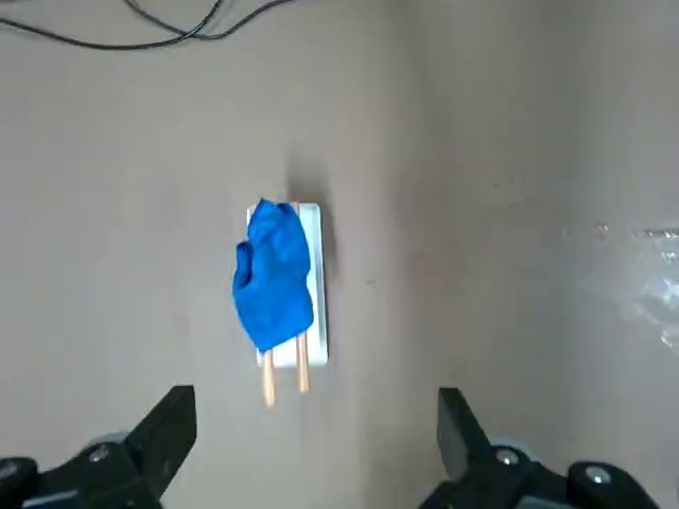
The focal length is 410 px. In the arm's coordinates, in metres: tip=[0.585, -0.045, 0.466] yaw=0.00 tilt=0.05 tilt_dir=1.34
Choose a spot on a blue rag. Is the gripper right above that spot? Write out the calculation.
Blue rag: at (272, 297)
Where the gripper would land: (337, 269)
Gap right in the image ~ -0.068 m
Gap up in the image ~ -0.012 m
Image right, in the arm's axes = (cos(yaw), sin(yaw)) = (cos(0.00), sin(0.00)) = (1.000, 0.000)
Image up, in the arm's axes = (-sin(yaw), cos(yaw)) = (0.000, 1.000)
Move = gap right * image right + gap up * image up = -0.068 * (1.000, 0.000) + (-0.012) * (0.000, 1.000) = (-0.068, -0.012) m
Goal = tip + move = (0.585, -0.045) + (-0.068, -0.012) = (0.517, -0.057) m
Length of the move = sqrt((-0.068)**2 + (-0.012)**2) = 0.069 m
Lined up (within 0.02 m)? 0.069 >= 0.02, so no
